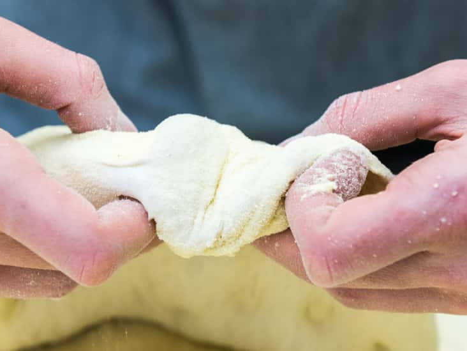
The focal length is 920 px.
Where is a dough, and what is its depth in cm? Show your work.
Position in the image: (191, 178)
Endpoints: (20, 139), (381, 186)
Apparent size = √((381 − 20)² + (186 − 139)²) = 364 px
True size ≈ 15.0 cm
Distance from the camera = focal length × true size / apparent size = 920 × 15.0 / 364 = 37.9 cm
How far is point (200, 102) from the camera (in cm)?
49.5
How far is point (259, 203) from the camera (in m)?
0.370
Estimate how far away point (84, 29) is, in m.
0.485
